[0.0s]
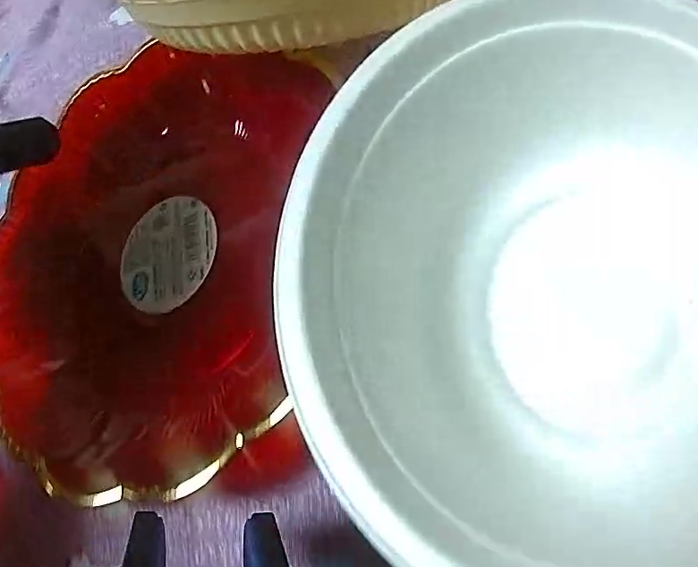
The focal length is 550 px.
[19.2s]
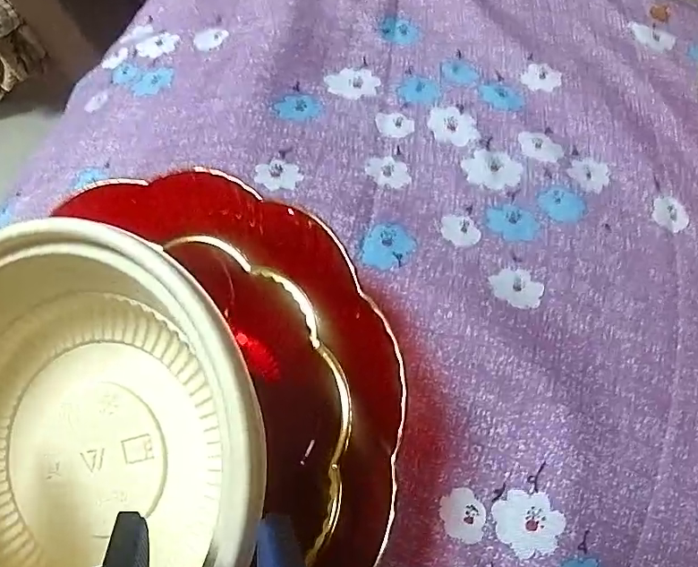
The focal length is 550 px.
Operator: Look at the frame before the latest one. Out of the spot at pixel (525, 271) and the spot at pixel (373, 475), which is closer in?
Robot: the spot at pixel (373, 475)
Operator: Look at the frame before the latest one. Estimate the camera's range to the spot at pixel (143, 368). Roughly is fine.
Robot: 165 mm
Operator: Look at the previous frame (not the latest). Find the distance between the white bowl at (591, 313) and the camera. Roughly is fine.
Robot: 123 mm
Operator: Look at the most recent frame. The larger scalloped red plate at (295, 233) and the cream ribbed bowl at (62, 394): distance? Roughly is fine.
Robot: 99 mm
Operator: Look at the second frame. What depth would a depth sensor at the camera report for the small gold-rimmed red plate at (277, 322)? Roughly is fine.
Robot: 191 mm
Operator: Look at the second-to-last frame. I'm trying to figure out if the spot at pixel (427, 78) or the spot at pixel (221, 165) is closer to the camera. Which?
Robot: the spot at pixel (427, 78)
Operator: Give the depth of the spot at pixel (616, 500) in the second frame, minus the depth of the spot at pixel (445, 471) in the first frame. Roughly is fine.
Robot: 67 mm
